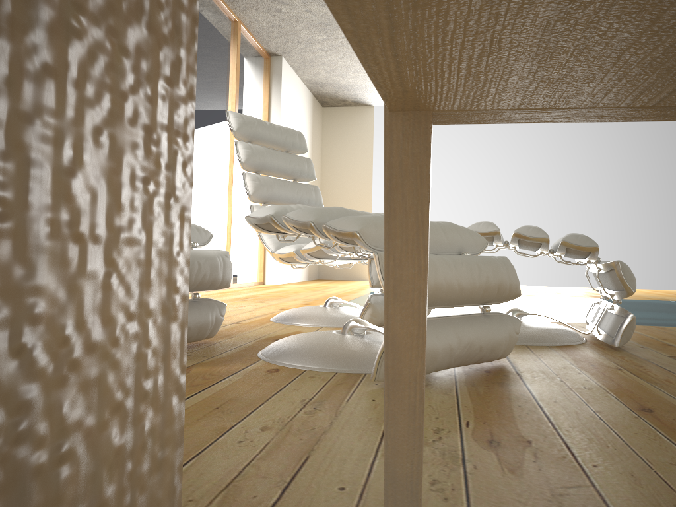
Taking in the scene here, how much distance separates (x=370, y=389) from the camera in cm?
127

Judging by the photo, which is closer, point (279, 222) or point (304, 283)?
point (279, 222)

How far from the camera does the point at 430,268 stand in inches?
52.6

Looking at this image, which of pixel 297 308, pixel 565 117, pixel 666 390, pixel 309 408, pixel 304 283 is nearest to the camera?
pixel 565 117

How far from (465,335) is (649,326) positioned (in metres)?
1.80

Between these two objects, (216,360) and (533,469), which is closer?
(533,469)

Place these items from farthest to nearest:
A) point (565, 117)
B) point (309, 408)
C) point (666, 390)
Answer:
point (666, 390) > point (309, 408) > point (565, 117)

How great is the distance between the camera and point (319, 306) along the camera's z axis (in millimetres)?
2647

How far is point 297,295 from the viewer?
4.49 metres

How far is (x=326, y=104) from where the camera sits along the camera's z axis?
820cm

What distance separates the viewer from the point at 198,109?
14.9 feet

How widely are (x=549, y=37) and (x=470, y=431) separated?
818 millimetres

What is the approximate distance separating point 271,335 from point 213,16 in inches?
139

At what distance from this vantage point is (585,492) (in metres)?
0.72

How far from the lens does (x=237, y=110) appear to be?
17.5 ft

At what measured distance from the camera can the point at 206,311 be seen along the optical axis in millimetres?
1805

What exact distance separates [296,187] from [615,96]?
2.55 meters

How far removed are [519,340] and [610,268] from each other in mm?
388

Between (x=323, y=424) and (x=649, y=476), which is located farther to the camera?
(x=323, y=424)

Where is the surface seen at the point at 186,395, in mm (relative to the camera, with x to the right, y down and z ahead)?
(-303, 320, 1171)

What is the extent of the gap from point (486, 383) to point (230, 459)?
741mm

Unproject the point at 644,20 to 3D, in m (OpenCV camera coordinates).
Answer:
(0.14, -0.09, 0.26)

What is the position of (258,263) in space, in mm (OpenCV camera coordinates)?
(-825, 281, 6067)
